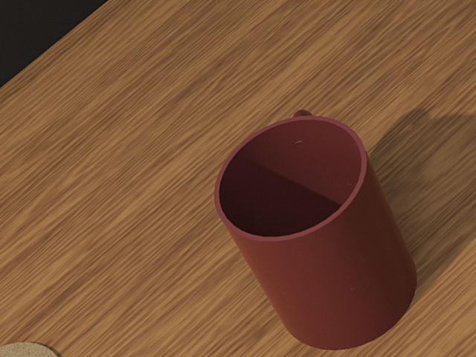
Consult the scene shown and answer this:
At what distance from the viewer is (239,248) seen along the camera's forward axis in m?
0.720

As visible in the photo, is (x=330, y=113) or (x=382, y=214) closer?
(x=382, y=214)

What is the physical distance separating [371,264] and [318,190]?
8.2 cm

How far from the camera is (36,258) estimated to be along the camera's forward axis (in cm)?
90.5

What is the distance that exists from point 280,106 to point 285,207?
0.479 ft

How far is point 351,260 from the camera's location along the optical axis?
0.707 m

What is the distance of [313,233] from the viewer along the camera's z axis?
681 mm

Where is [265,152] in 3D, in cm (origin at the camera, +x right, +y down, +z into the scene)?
(1.6, -1.5, 75.3)

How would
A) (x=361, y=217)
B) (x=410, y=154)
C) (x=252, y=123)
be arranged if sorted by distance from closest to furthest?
(x=361, y=217), (x=410, y=154), (x=252, y=123)

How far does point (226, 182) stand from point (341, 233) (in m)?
0.082

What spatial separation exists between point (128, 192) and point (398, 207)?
207 millimetres

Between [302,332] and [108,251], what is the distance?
18.3 cm

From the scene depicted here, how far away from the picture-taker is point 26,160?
0.978 m

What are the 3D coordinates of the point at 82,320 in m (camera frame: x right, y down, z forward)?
(-0.104, 0.095, 0.851)

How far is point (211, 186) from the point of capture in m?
0.889

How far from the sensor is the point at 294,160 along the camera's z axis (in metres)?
0.764

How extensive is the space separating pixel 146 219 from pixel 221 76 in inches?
5.34

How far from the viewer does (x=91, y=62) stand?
3.370 ft

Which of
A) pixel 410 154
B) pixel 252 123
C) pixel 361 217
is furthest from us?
pixel 252 123

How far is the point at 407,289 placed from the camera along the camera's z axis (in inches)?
29.86

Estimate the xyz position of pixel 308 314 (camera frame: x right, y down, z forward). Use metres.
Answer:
(0.041, 0.079, 0.738)
